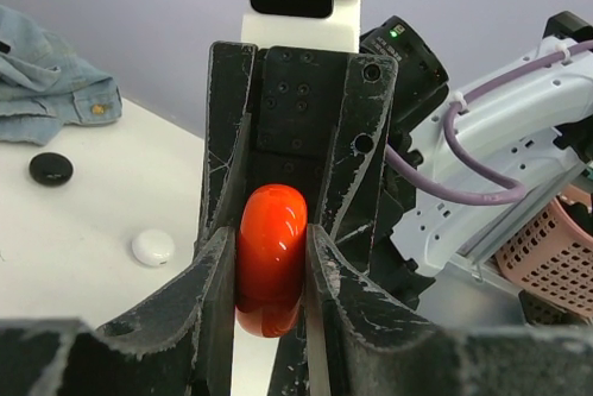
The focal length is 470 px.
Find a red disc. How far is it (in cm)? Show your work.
Pixel: (273, 224)
Opposite edges: (265, 335), (275, 185)
Apparent span = √((275 - 265)² + (335 - 185)²) = 150 px
True span ≈ 4.5 cm
Distance = focal length × true span / apparent span = 470 × 4.5 / 150 = 14.1 cm
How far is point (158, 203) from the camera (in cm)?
61.7
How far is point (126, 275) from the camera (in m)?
0.51
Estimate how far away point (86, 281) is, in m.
0.48
